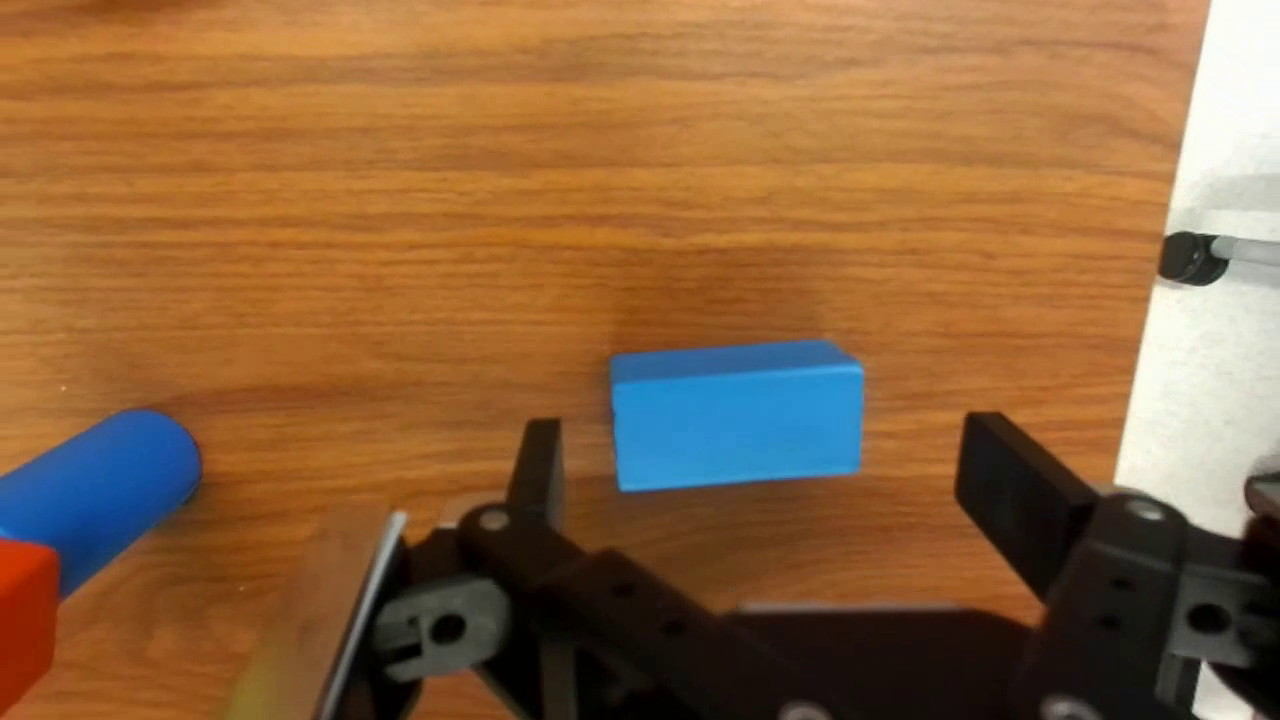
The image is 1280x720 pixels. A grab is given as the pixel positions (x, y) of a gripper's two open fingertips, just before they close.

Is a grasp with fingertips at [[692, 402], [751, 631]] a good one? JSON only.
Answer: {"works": false, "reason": "finger_hits_object"}

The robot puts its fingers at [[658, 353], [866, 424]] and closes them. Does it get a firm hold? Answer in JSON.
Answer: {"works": false, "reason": "finger_hits_object"}

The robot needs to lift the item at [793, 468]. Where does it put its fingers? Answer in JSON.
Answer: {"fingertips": [[706, 254], [751, 514]]}

